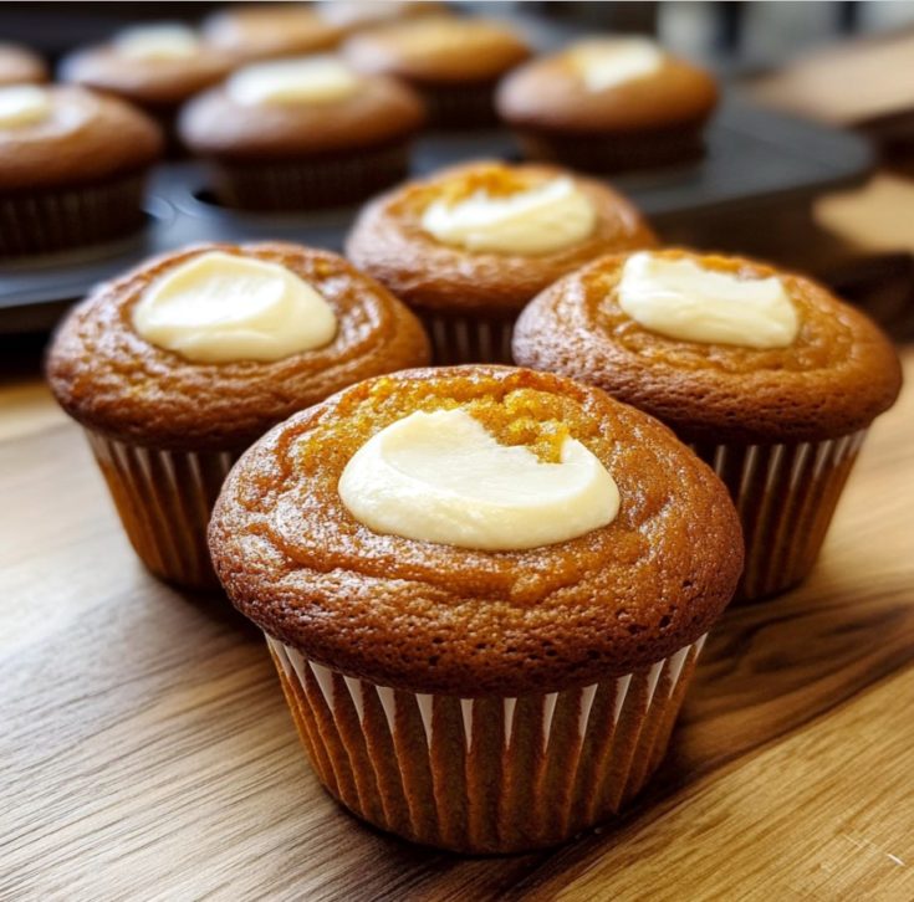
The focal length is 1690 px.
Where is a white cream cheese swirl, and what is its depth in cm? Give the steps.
Location: (473, 487)
Edge pixels: (343, 472), (617, 502)
Size in the image = √((617 - 343)² + (502 - 472)²) = 276 px
Real size ≈ 4.1 cm
Distance from the camera = focal length × real size / size in the image = 1690 × 4.1 / 276 = 25.1 cm
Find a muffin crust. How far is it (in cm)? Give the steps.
Location: (475, 590)
Edge pixels: (210, 538), (740, 557)
Size in the image = √((740 - 210)² + (557 - 538)²) = 530 px
Real size ≈ 7.8 cm
Distance from the camera = focal length × real size / size in the image = 1690 × 7.8 / 530 = 24.9 cm
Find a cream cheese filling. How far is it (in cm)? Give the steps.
Location: (233, 311)
Edge pixels: (136, 306), (335, 316)
Size in the image = √((335 - 136)² + (316 - 306)²) = 199 px
Real size ≈ 3.7 cm
Distance from the camera = focal length × real size / size in the image = 1690 × 3.7 / 199 = 31.4 cm
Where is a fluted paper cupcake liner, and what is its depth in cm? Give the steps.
Location: (484, 752)
Edge pixels: (305, 748), (663, 752)
Size in the image = √((663 - 305)² + (752 - 748)²) = 358 px
Real size ≈ 5.5 cm
Distance from the camera = focal length × real size / size in the image = 1690 × 5.5 / 358 = 26.0 cm
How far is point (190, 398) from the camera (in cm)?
30.0
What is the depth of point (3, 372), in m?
0.40
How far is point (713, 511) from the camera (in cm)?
26.2
